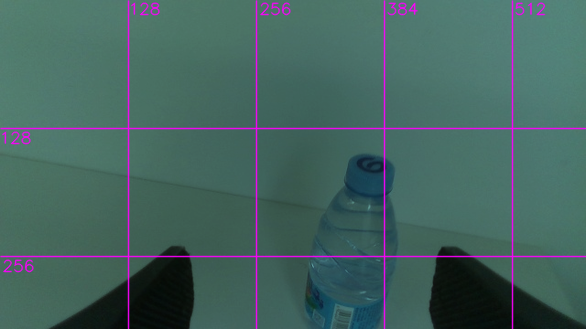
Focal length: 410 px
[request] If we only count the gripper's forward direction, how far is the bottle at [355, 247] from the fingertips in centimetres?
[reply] 16.7 cm
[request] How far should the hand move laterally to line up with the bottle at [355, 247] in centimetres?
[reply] Right 3.9 cm
